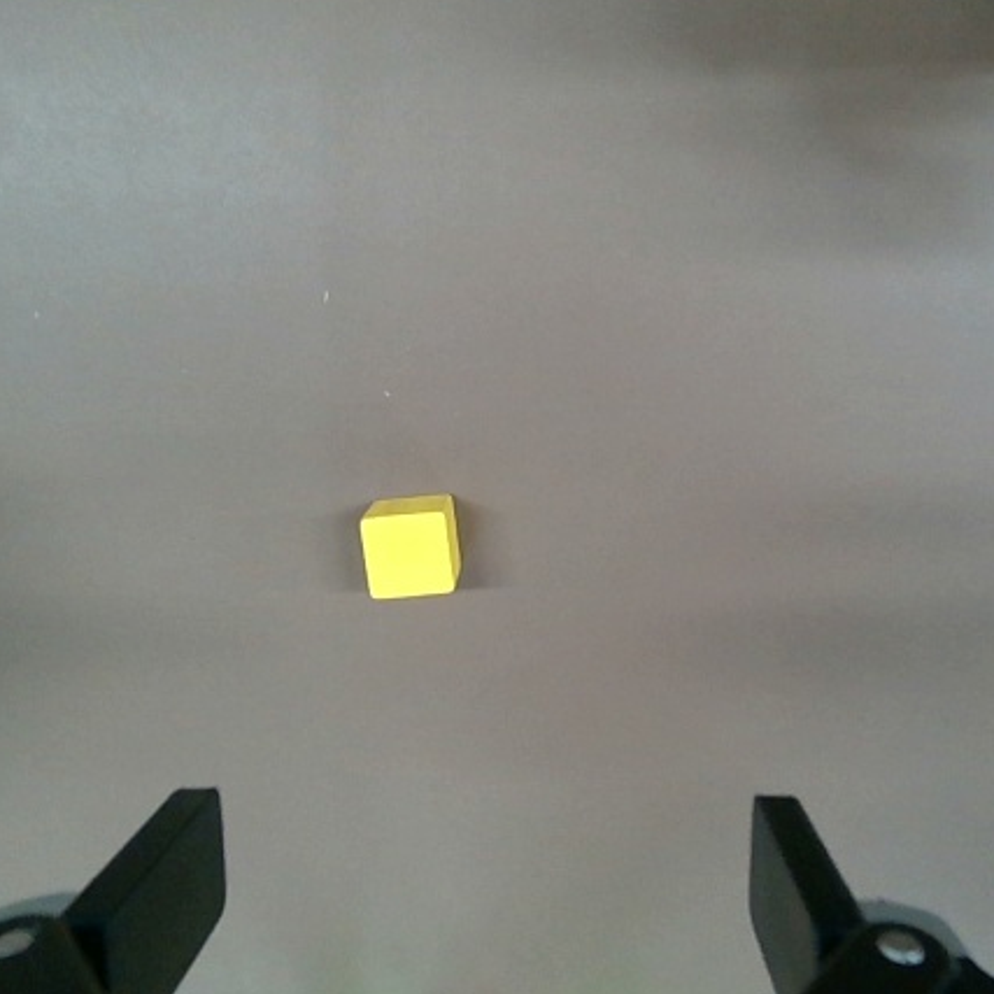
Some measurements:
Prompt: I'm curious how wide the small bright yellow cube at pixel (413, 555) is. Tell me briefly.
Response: Around 0.053m across.

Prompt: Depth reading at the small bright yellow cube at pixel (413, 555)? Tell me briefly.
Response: 0.519m or so.

